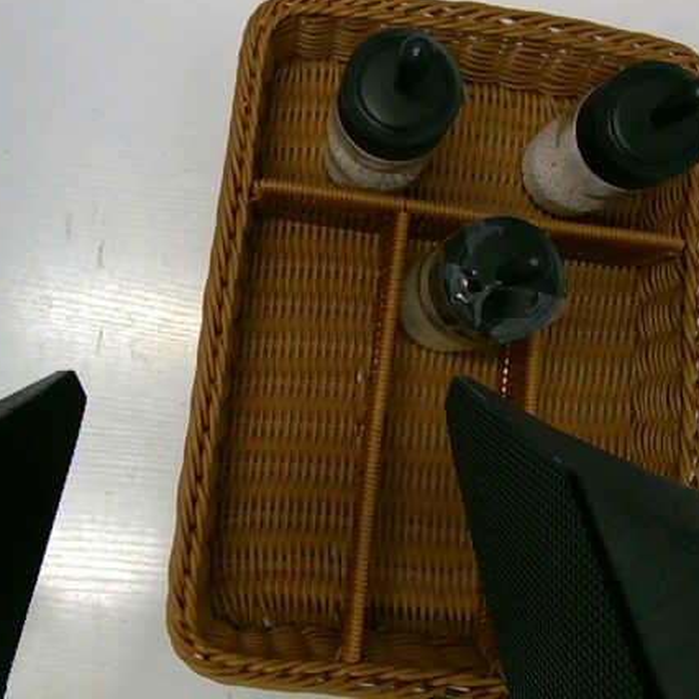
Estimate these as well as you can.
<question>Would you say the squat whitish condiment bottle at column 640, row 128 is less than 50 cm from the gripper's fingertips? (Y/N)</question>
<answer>Y</answer>
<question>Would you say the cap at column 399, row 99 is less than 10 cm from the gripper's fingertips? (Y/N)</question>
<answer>N</answer>
